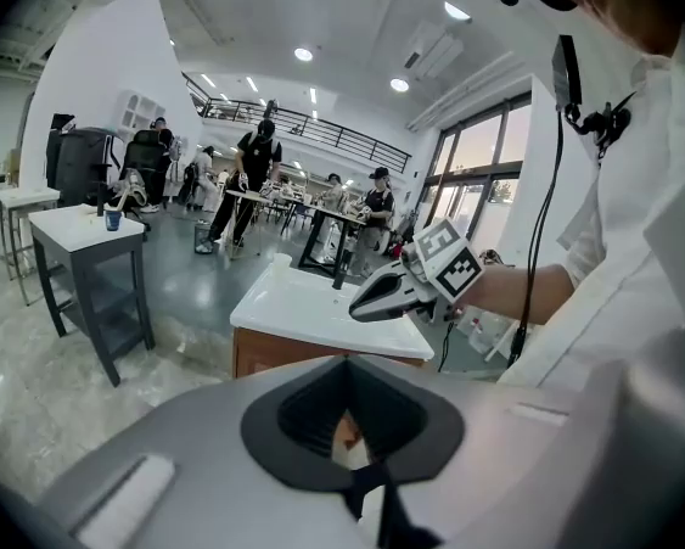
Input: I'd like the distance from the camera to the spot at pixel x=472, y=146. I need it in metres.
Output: Approx. 3.00 m.
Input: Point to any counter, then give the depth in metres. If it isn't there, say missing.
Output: x=314, y=312, 0.57 m
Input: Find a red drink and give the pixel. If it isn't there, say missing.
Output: missing
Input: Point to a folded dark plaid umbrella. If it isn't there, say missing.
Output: missing
